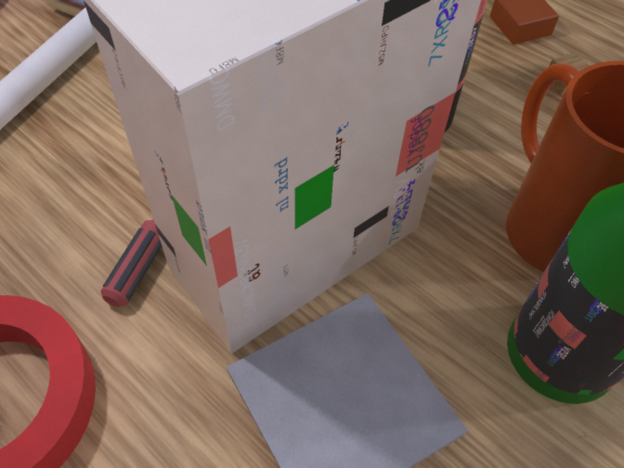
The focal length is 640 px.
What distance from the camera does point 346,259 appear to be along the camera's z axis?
1.265ft

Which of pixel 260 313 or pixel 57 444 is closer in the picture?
pixel 57 444

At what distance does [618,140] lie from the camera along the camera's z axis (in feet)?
1.28

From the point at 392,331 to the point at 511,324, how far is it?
0.07m

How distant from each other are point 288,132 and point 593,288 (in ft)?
0.49

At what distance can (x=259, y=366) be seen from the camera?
1.193 feet

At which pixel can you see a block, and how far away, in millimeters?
(524, 19), 517 millimeters

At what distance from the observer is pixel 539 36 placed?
21.00 inches

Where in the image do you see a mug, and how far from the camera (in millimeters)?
(586,159), 331 millimeters

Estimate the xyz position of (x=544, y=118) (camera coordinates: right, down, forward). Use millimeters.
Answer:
(173, -86, 485)

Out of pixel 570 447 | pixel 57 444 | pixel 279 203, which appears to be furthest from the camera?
pixel 570 447

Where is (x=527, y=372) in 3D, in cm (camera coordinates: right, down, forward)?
(12.0, 7.7, 36.1)

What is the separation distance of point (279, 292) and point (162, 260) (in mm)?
96

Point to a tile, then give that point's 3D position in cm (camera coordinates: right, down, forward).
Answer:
(344, 395), at (1.8, 9.0, 35.6)

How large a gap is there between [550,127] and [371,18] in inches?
6.36

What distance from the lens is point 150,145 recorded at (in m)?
0.27

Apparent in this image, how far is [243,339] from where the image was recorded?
1.212ft

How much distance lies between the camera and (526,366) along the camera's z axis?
14.14 inches

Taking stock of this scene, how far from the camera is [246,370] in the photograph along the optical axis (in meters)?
0.36
